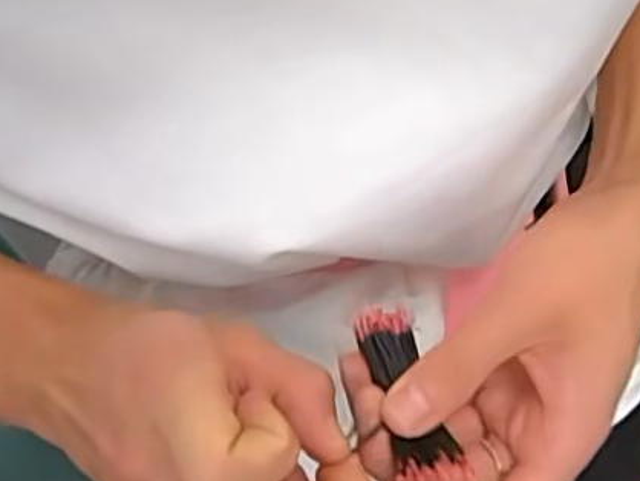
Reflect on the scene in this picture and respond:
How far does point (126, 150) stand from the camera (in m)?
0.31

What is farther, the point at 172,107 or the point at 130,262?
the point at 130,262

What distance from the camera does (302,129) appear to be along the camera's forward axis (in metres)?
0.30

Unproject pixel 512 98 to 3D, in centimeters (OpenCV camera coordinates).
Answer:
(6.6, -4.9, 29.0)

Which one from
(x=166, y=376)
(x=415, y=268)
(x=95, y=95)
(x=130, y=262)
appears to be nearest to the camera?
(x=166, y=376)

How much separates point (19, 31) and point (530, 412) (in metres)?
0.21

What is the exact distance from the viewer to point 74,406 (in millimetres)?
303

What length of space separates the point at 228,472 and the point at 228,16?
0.15 meters

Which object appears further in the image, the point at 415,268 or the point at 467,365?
the point at 415,268

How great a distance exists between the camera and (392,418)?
285mm

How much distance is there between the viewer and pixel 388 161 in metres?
0.30

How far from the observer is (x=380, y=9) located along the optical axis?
285 mm

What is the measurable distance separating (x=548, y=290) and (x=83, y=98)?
170 mm

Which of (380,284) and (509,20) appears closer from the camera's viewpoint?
(509,20)

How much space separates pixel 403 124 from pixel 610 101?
10.7 centimetres

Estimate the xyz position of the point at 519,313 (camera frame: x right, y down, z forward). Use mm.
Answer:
(69, 25, 294)

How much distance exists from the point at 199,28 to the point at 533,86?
114 millimetres

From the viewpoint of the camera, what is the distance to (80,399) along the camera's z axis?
11.87 inches

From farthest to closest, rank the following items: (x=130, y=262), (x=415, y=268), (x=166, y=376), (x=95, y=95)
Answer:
(x=415, y=268) > (x=130, y=262) > (x=95, y=95) > (x=166, y=376)

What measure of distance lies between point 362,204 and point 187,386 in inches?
3.47

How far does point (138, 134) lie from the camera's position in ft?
1.00

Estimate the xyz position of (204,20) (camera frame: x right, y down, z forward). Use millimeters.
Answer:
(-38, -73, 294)

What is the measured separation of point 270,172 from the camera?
0.30 m
